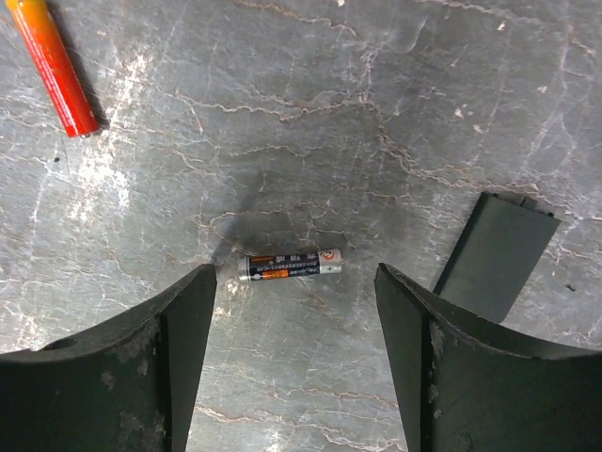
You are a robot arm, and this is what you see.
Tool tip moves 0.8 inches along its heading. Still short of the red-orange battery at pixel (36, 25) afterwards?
Yep

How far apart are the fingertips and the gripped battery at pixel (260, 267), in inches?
0.6 inches

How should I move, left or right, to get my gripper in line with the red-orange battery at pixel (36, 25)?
Left

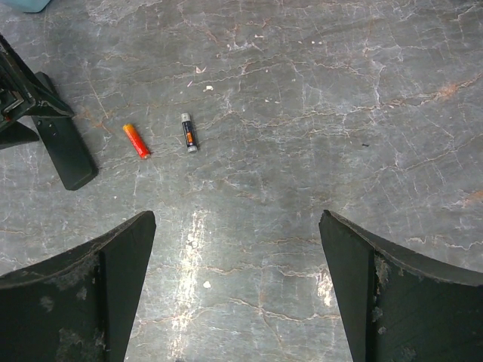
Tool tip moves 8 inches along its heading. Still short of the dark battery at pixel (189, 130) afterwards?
Nope

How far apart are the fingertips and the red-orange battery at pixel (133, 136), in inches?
8.3 inches

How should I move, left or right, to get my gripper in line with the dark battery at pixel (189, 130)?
Left

